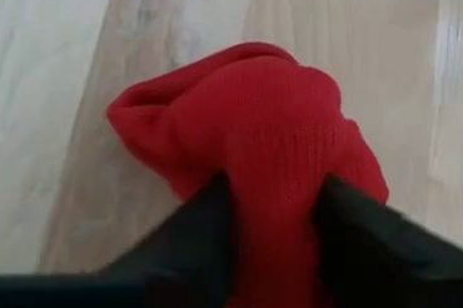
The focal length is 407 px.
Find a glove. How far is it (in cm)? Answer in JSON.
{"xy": [250, 121], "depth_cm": 8.9}
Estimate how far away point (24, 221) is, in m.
0.106
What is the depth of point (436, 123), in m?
0.167
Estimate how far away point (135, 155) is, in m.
0.108
